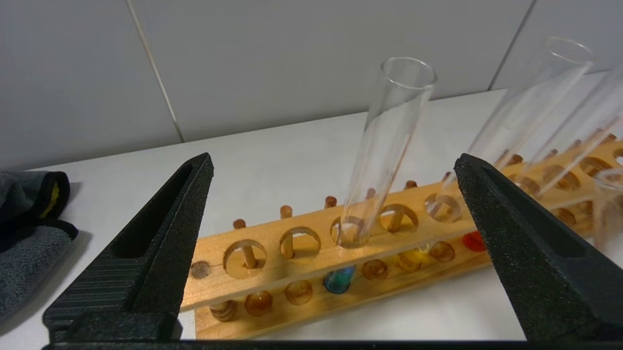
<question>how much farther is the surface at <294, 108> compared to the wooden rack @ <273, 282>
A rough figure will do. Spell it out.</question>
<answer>twenty-one centimetres</answer>
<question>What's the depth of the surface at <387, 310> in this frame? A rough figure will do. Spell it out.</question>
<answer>twenty-three centimetres</answer>
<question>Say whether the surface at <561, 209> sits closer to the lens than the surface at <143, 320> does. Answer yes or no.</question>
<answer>no</answer>
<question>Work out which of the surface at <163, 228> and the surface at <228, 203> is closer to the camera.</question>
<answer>the surface at <163, 228></answer>
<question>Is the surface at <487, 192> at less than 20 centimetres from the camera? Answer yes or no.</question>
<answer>yes</answer>
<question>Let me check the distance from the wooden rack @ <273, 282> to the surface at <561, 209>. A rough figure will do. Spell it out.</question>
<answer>twenty-seven centimetres</answer>
